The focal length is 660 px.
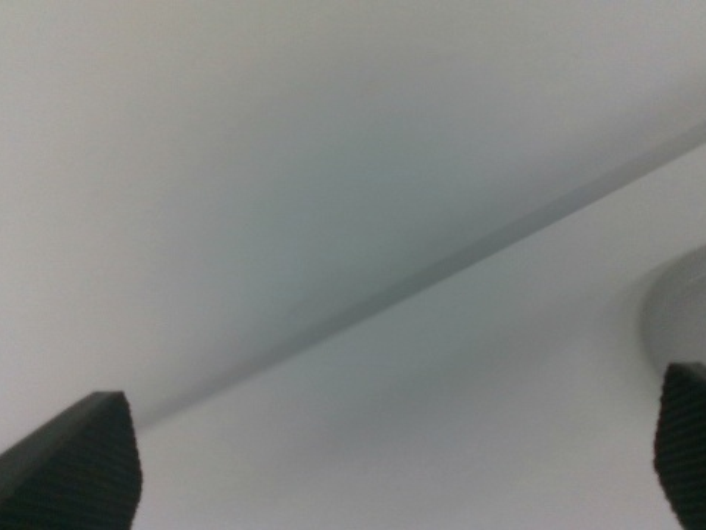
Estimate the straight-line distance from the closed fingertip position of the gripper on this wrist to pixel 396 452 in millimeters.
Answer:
358

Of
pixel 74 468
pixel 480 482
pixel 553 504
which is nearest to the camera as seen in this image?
pixel 74 468

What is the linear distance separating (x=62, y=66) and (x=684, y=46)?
508 mm

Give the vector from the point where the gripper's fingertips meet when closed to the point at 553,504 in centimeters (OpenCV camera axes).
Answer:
(11.2, 11.3, 27.5)

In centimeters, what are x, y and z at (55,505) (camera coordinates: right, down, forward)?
(-4.1, 3.3, 9.4)

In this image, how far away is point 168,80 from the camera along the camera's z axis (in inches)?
18.21

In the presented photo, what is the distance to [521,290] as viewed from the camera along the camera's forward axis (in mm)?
537

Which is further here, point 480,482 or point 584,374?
point 584,374

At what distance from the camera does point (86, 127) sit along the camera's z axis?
0.46 metres

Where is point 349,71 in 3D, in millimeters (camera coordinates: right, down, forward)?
(-3, -148, 511)

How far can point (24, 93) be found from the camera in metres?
0.43

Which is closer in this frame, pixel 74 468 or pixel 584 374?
pixel 74 468

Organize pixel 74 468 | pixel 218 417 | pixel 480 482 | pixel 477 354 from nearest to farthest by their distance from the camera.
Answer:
1. pixel 74 468
2. pixel 480 482
3. pixel 477 354
4. pixel 218 417

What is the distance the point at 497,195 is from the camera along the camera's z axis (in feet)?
2.03

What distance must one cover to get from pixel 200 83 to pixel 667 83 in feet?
1.36

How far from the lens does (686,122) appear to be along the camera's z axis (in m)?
0.63

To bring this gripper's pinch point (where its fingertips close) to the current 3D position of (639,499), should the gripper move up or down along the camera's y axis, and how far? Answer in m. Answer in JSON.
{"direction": "down", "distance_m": 0.105}

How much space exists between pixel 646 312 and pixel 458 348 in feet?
0.46

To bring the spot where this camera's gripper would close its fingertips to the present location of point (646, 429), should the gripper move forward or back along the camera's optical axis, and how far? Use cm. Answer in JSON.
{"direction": "forward", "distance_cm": 28.9}

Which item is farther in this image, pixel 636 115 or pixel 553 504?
pixel 636 115

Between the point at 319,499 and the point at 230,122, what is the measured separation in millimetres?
277

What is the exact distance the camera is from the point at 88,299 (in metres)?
0.53

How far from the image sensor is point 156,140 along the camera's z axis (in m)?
0.48

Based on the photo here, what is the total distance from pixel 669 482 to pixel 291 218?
46.9 cm

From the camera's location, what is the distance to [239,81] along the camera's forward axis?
481mm

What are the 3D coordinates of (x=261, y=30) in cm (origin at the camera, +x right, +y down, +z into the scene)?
(-6.4, -16.3, 46.8)

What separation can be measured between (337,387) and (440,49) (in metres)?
0.28
